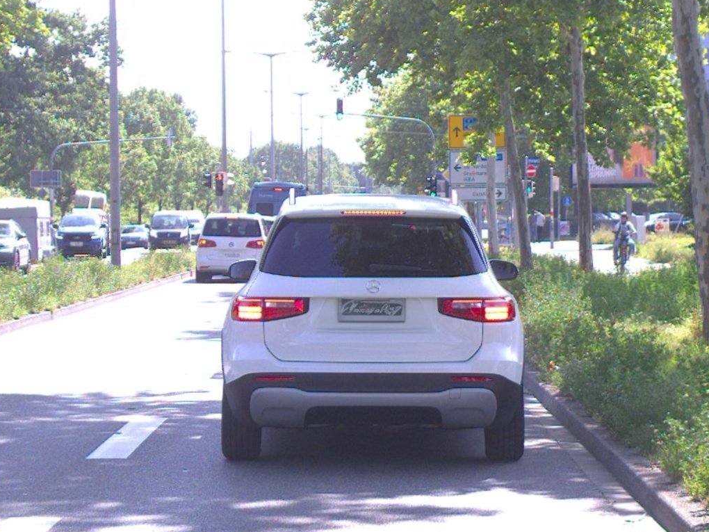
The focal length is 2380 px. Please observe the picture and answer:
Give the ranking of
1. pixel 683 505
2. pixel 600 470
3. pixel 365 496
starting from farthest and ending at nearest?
pixel 600 470 > pixel 365 496 > pixel 683 505

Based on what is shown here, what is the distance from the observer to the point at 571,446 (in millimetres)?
15665

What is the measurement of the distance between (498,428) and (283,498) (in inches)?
60.1

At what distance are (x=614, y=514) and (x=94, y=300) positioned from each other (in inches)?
1034

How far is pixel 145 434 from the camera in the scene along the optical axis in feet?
53.5

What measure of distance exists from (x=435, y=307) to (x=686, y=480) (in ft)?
6.67

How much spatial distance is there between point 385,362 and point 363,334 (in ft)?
0.68

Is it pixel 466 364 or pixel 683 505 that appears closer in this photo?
pixel 683 505

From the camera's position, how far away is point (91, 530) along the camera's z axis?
1152 centimetres

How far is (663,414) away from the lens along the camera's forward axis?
1431 cm

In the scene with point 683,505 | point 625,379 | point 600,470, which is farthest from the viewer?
point 625,379

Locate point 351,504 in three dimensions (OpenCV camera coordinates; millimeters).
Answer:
(-15, 1244, 12500)

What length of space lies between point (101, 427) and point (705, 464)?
619 cm

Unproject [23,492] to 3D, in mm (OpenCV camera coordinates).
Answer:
(-1811, 1232, 13053)

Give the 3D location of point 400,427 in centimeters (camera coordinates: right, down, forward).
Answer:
(26, 91, 1350)

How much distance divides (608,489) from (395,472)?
1.43m

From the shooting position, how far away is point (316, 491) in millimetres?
13111

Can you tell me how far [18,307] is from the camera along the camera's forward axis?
30114mm

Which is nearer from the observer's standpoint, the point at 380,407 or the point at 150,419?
the point at 380,407

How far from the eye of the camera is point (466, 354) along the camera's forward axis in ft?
44.5

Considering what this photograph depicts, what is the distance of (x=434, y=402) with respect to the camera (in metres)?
13.5

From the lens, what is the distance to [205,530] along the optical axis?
11.5 meters

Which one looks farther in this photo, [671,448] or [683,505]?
[671,448]
